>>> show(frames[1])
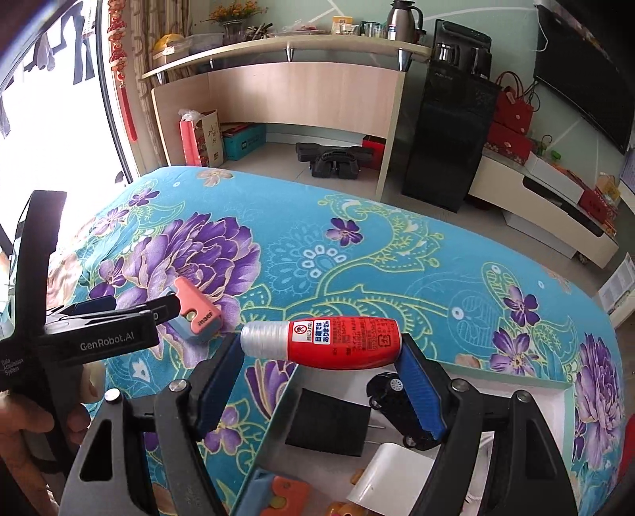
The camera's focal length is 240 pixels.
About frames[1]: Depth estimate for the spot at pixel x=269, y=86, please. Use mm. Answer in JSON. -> {"result_mm": 1086}
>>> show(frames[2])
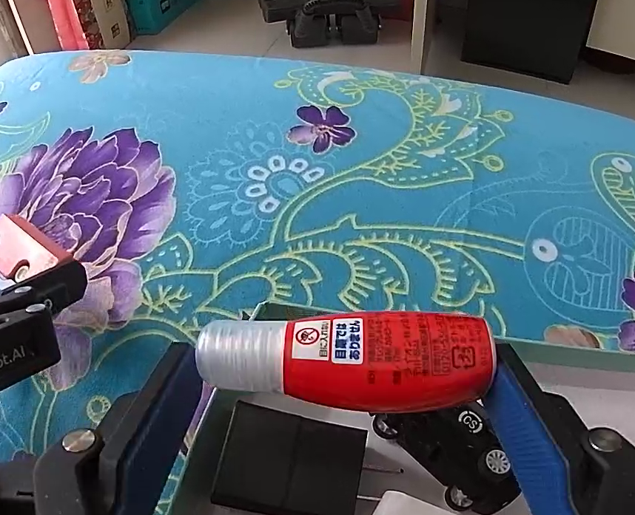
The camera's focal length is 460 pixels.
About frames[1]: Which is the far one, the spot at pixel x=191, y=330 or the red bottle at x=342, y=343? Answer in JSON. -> {"result": "spot at pixel x=191, y=330"}
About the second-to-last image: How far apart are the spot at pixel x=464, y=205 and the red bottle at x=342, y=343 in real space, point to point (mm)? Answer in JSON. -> {"result_mm": 1380}
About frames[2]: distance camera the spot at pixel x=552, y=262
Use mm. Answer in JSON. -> {"result_mm": 221}
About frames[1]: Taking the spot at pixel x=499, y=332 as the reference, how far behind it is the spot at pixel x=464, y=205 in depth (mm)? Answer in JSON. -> {"result_mm": 935}
